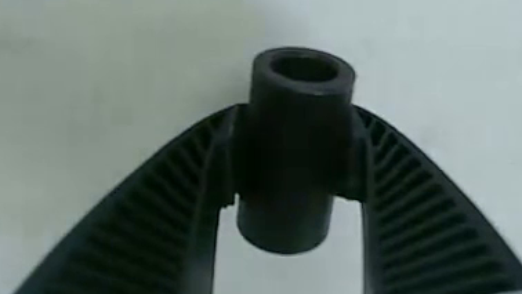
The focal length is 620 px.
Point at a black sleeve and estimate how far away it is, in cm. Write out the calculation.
Pixel: (298, 144)
Opposite edges: (280, 252), (317, 50)
Apparent size = sqrt((317 - 280)^2 + (252 - 50)^2) = 205 px
Physical size ≈ 4.1 cm
Distance = focal length * physical size / apparent size = 620 * 4.1 / 205 = 12.4 cm
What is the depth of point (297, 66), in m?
0.12
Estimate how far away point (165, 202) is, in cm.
10.0
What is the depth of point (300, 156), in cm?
11.5
